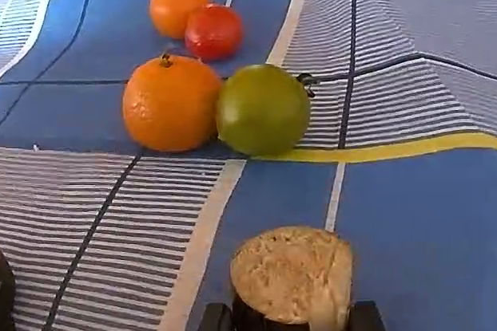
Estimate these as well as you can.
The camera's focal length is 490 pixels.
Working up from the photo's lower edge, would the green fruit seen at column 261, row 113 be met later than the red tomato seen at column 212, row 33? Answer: No
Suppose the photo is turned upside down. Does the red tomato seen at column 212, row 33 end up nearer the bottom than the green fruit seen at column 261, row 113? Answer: Yes
